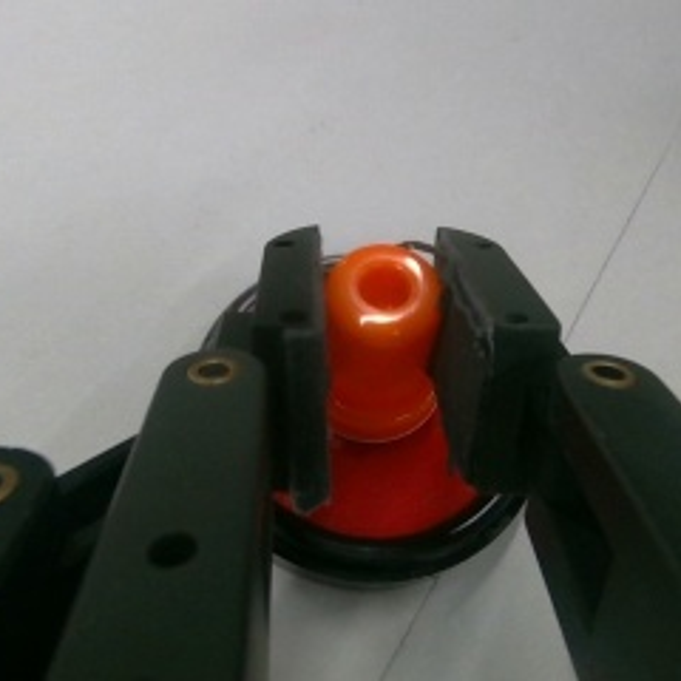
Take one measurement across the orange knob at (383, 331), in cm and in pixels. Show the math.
Actual span: about 3.3 cm
Edges: (383, 245), (383, 441)
Span in pixels = 441 - 245 = 196 px
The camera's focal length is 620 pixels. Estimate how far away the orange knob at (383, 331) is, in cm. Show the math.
Depth = focal length * actual span / span in pixels = 620 * 3.3 / 196 = 10.4 cm
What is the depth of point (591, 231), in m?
0.163
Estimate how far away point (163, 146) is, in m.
0.167
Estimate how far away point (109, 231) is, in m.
0.150
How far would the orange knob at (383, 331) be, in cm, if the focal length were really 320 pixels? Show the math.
Depth = focal length * actual span / span in pixels = 320 * 3.3 / 196 = 5.4 cm
